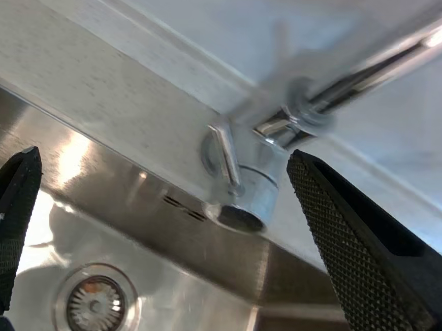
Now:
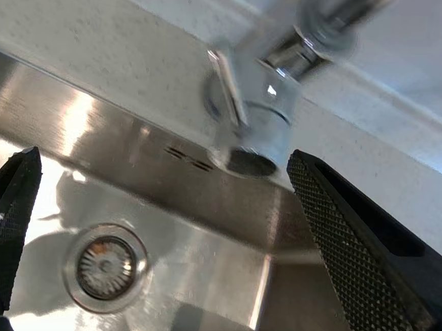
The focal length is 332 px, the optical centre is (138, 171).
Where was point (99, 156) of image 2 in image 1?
[95, 196]
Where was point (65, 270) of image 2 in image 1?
[54, 307]
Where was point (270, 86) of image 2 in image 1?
[259, 152]
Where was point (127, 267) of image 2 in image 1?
[116, 308]
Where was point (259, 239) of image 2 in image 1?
[246, 289]
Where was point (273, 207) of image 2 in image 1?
[261, 259]
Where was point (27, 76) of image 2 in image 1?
[40, 120]
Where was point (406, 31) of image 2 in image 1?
[381, 111]
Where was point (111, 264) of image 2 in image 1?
[100, 305]
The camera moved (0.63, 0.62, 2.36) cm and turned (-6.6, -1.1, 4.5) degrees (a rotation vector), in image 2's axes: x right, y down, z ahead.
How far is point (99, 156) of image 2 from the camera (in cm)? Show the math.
Same point in image 1: (95, 196)
Lens distortion: small
Corrected for the turn = (95, 196) rotated by (6.6, 1.1, -4.5) degrees = (102, 161)
Disparity in y = 161 - 156 = 5 px, too small to triangulate
Depth ≈ 38.9 cm
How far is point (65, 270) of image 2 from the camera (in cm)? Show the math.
Same point in image 1: (54, 307)
Lens distortion: small
Corrected for the turn = (54, 307) rotated by (6.6, 1.1, -4.5) degrees = (73, 269)
Disparity in x = 73 - 65 = 8 px, too small to triangulate
Depth ≈ 43.7 cm
